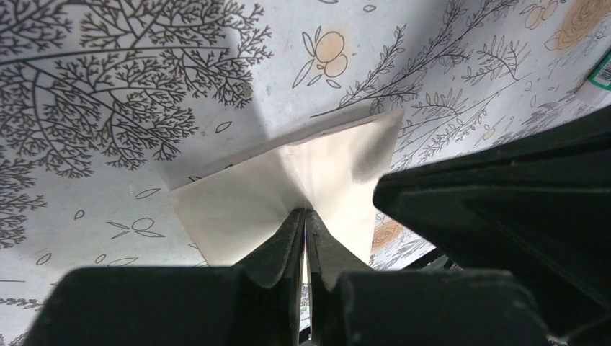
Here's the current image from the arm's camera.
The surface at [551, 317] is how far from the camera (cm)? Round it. Approximately 10 centimeters.
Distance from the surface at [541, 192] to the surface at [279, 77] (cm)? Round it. Estimated: 8 centimeters.
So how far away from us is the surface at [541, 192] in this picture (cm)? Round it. I'd estimate 9 centimeters.
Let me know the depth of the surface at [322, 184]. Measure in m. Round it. That's 0.14 meters.
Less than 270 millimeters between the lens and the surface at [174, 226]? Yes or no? Yes.
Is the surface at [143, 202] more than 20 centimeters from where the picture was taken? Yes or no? No.
